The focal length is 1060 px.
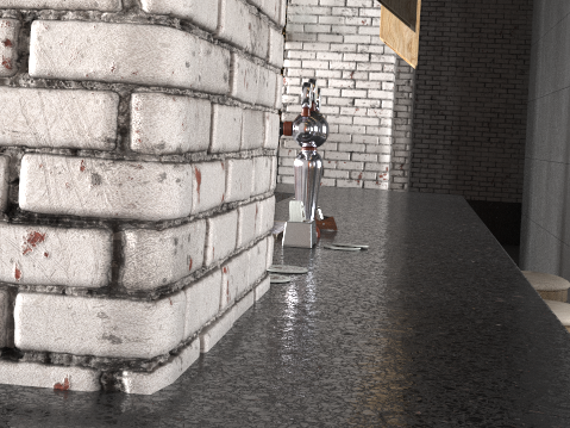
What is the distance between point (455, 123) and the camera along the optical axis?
582 inches

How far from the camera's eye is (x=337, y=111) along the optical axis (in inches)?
317

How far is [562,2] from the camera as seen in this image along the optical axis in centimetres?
925

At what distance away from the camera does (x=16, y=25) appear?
105cm

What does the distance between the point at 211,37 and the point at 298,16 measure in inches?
272

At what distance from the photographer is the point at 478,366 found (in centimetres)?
129

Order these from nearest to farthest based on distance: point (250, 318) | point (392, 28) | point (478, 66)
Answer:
point (250, 318)
point (392, 28)
point (478, 66)

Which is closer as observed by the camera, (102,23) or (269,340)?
(102,23)

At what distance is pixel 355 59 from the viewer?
7998mm

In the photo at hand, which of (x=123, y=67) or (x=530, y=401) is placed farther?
(x=530, y=401)

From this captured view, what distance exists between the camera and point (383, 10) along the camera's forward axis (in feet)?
11.7

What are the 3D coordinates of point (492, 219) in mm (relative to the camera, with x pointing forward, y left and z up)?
(14770, -2874, -75)

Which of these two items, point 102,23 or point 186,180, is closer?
point 102,23

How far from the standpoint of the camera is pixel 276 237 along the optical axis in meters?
2.62

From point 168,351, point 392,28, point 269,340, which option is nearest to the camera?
point 168,351

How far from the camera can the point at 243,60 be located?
1.39 meters

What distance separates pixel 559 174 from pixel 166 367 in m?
8.17

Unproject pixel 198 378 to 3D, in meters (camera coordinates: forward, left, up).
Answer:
(1.14, 0.09, -0.17)

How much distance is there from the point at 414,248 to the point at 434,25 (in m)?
12.5

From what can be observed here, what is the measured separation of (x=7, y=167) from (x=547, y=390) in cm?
63

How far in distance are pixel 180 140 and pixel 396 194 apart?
13.9 feet

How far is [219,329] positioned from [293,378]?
208 mm

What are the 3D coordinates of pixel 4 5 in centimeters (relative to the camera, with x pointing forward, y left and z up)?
(105, 28, 21)
